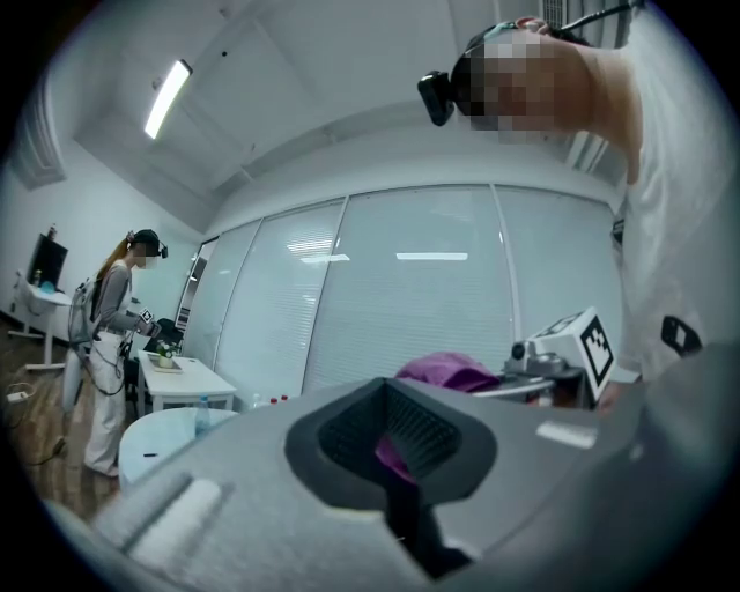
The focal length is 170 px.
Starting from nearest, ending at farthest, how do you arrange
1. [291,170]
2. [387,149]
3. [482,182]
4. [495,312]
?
[495,312]
[482,182]
[387,149]
[291,170]

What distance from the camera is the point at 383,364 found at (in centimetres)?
87.6

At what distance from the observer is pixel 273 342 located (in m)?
1.128

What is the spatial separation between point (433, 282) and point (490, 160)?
48.34 inches

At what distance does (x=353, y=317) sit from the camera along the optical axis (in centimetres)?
101.5

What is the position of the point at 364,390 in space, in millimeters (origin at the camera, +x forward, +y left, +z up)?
(94, 7, -57)

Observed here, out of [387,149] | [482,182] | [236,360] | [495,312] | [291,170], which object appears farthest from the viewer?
[291,170]

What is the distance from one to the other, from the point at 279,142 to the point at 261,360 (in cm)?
263.9

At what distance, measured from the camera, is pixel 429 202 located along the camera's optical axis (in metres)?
1.128

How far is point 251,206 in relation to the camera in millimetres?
1979

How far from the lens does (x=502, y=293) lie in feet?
2.654

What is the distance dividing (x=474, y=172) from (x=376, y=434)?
160.7 centimetres

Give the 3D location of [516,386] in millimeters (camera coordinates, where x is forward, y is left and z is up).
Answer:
(107, -111, -75)

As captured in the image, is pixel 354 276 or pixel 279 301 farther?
pixel 279 301

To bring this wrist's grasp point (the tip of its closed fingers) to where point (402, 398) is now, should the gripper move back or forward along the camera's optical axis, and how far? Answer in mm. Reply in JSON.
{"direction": "back", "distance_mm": 20}

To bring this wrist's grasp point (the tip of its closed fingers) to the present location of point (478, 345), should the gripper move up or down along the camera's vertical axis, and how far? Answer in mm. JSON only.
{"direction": "down", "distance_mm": 204}

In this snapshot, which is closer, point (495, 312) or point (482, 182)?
point (495, 312)

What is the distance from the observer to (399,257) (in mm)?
1058

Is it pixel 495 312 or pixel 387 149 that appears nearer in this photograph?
pixel 495 312

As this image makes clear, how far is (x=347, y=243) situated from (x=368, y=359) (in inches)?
31.26

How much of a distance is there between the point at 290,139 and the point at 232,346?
99.30 inches

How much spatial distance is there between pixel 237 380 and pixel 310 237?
1.352 meters

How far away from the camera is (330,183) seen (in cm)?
152.5

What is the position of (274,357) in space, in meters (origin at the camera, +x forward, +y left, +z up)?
(1.083, 0.717, -0.456)

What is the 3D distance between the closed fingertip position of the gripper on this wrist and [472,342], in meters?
0.841

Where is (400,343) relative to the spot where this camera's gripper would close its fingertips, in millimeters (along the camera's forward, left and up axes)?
(778, -117, -214)

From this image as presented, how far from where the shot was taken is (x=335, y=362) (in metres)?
0.952
